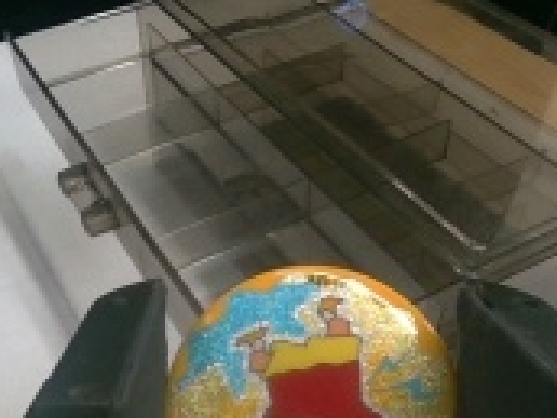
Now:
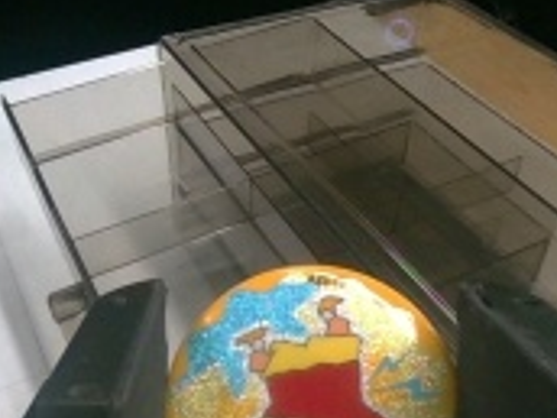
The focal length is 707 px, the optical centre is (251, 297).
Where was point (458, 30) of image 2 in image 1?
out of view
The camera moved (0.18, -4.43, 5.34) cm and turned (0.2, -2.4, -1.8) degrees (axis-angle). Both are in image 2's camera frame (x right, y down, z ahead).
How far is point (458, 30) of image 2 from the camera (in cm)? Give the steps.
Same point in image 1: out of view, so can't triangulate
Depth by eye: about 29.0 cm
